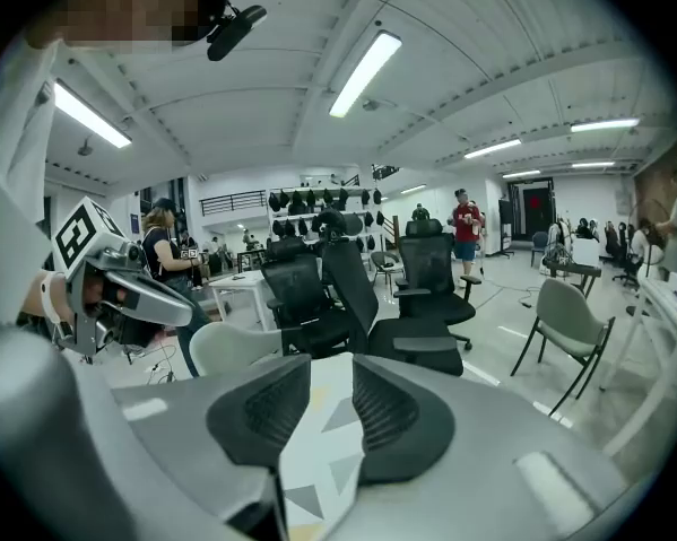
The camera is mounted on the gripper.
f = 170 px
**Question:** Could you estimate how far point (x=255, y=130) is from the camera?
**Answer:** Maybe 204.8 cm.

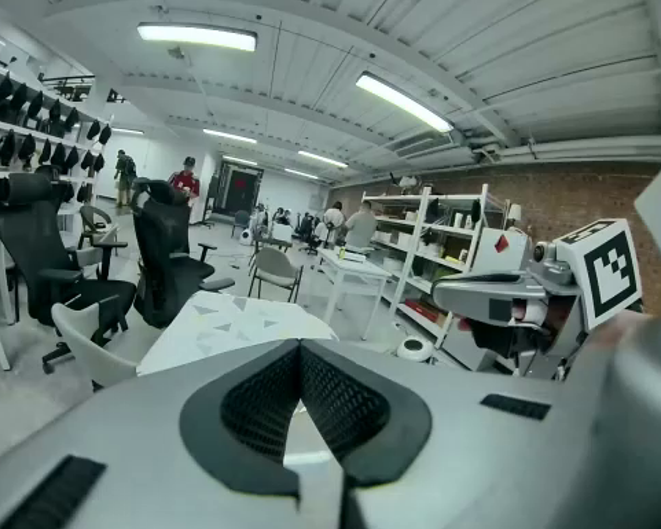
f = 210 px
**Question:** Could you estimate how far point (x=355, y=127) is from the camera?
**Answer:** Maybe 321.0 cm.

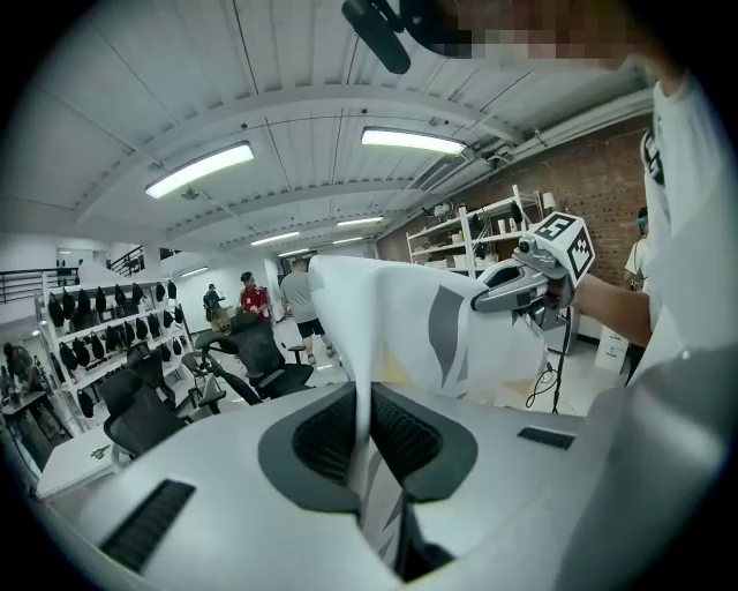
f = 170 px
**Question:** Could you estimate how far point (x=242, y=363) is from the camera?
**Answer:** Maybe 147.9 cm.

